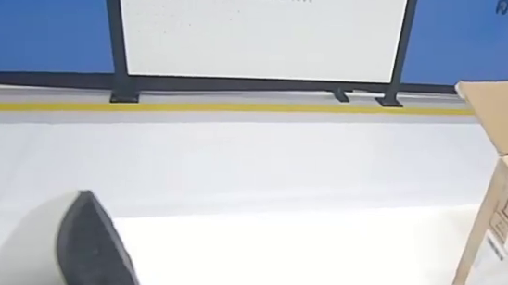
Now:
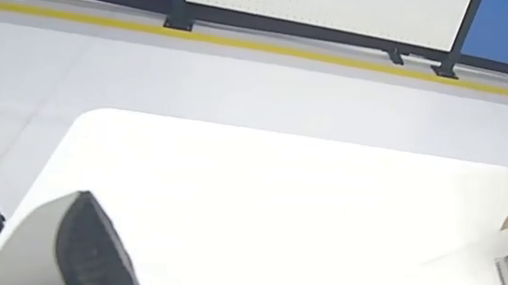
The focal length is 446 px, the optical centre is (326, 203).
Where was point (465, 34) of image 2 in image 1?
[402, 64]
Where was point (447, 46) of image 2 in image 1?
[387, 78]
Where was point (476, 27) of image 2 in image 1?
[410, 55]
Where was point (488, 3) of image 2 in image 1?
[417, 32]
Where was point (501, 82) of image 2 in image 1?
[443, 102]
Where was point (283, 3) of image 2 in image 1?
[224, 61]
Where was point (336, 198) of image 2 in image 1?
[305, 270]
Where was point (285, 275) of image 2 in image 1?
out of view
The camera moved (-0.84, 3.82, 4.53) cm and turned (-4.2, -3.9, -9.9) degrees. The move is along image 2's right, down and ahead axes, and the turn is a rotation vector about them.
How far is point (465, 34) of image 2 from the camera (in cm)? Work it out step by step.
Same point in image 1: (402, 64)
Lens distortion: small
With the camera's turn undone = (402, 64) rotated by (4.2, 3.9, 9.9) degrees = (463, 43)
Shift in y = 43 - 34 = 9 px, too small to triangulate
Estimated depth ~ 254.5 cm
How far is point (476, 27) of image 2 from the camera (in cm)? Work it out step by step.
Same point in image 1: (410, 55)
Lens distortion: small
With the camera's turn undone = (410, 55) rotated by (4.2, 3.9, 9.9) degrees = (473, 35)
Shift in y = 35 - 27 = 8 px, too small to triangulate
Estimated depth ~ 252.1 cm
